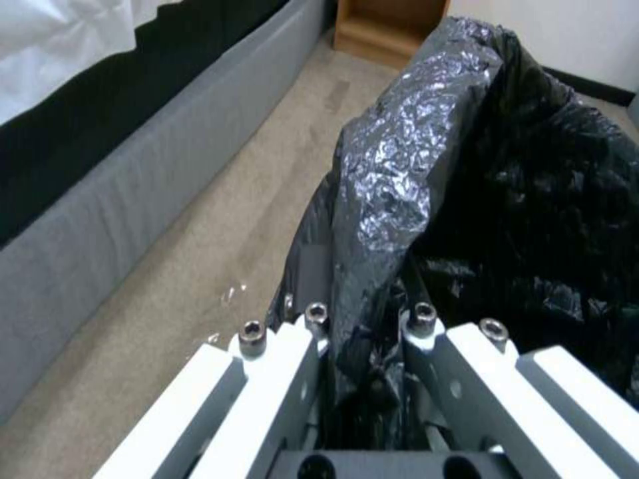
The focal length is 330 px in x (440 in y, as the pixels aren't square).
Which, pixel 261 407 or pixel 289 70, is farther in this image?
pixel 289 70

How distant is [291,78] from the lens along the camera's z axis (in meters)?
1.061

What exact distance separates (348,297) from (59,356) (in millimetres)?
577

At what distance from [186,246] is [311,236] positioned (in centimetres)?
58.1

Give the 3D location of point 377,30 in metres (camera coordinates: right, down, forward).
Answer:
(0.237, -0.632, 1.315)

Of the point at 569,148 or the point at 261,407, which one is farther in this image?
the point at 569,148

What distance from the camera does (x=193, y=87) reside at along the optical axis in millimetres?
629

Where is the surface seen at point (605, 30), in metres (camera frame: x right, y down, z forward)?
(1.134, -0.619, 1.284)

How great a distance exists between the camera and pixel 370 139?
0.115m

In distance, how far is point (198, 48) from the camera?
2.041 feet

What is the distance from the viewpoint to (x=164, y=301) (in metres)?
0.574

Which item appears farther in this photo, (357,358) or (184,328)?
(184,328)

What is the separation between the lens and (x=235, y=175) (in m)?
0.793

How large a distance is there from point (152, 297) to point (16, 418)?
207mm

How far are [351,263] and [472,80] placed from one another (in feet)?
0.236

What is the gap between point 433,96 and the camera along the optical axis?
115 millimetres

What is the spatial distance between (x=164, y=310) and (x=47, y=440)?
0.643ft

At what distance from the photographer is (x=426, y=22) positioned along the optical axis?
55.05 inches

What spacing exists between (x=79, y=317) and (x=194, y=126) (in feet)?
1.049

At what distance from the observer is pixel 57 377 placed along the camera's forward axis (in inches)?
18.62

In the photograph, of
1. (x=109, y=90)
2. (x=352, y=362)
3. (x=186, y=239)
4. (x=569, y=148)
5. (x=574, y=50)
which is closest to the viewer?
(x=352, y=362)

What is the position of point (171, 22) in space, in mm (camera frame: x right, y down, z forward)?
(-244, -267, 533)

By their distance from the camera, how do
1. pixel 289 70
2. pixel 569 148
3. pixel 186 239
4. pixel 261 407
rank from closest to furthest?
1. pixel 261 407
2. pixel 569 148
3. pixel 186 239
4. pixel 289 70
